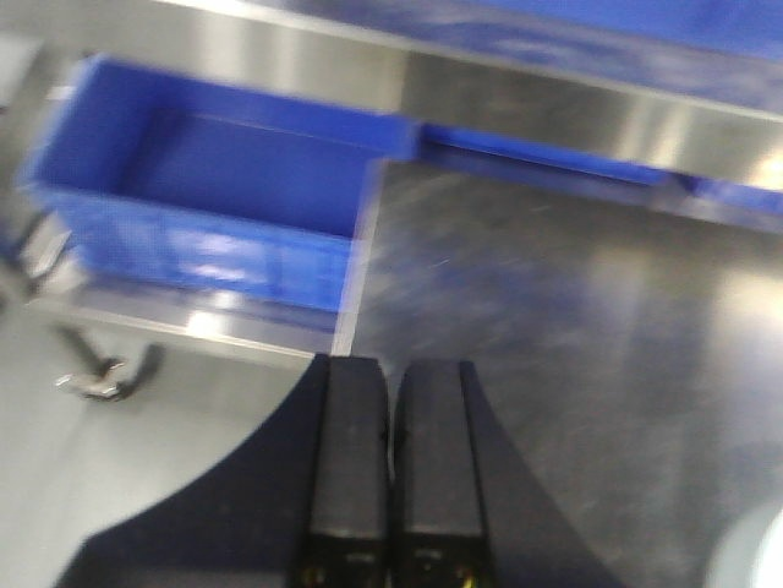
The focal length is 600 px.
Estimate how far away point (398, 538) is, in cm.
8.0
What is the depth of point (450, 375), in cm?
11.1
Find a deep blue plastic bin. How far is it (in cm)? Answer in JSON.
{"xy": [184, 183], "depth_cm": 92.5}
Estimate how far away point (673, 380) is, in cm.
37.9
